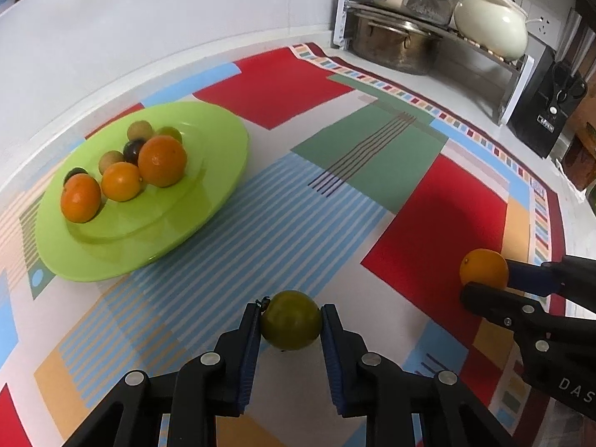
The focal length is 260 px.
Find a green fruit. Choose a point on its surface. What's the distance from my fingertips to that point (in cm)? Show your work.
Where the fingertips would meet: at (289, 313), depth ≈ 13.1 cm
Green fruit: at (292, 317), depth ≈ 10.3 cm
Forward = object depth - fingertip depth = 10.3 - 13.1 = -2.8 cm
Right of the fingertips ≈ 0.1 cm
Down from the fingertips ≈ -0.5 cm
Distance = √(forward² + right² + down²) = √((-2.8)² + 0.1² + (-0.5)²) = 2.8 cm
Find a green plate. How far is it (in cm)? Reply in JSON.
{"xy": [129, 235], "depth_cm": 15.8}
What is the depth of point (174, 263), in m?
0.157
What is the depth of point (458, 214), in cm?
19.2
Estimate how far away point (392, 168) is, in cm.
21.6
